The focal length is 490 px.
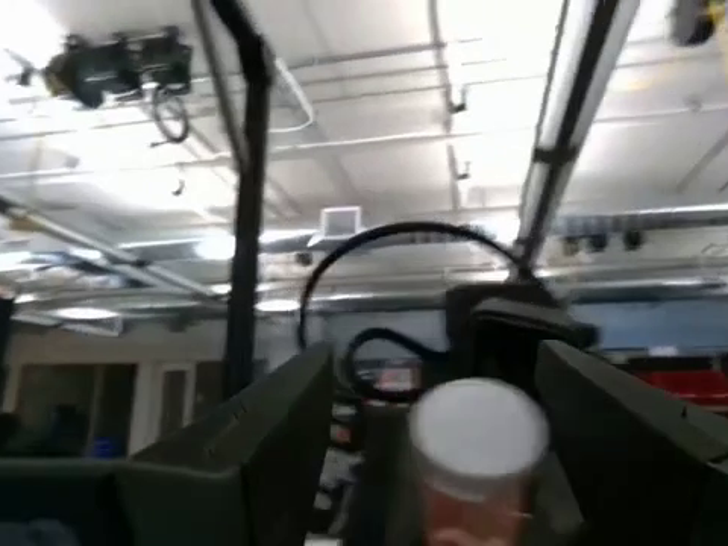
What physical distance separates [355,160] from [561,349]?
363.3 centimetres

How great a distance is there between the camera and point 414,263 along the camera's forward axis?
4717 millimetres

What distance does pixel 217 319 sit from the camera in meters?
5.625

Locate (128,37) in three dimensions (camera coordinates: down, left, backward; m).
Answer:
(-1.188, 1.185, -2.516)

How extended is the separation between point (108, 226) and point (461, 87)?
10.227 feet

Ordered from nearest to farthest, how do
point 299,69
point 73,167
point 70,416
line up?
1. point 299,69
2. point 73,167
3. point 70,416

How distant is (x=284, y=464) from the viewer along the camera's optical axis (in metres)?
0.071

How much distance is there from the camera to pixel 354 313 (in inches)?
218.27

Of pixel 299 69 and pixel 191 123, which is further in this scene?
pixel 191 123

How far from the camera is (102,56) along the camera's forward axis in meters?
2.573

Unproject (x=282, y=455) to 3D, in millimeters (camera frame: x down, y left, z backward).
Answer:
(26, 12, -71)

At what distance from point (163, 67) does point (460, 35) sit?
1547mm

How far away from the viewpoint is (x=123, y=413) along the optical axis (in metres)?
5.143

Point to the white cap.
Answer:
(480,442)

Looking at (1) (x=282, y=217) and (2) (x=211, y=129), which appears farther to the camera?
(1) (x=282, y=217)

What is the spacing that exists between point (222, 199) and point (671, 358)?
406.2 centimetres

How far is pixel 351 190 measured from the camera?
3986 millimetres

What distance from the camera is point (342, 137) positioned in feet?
11.112
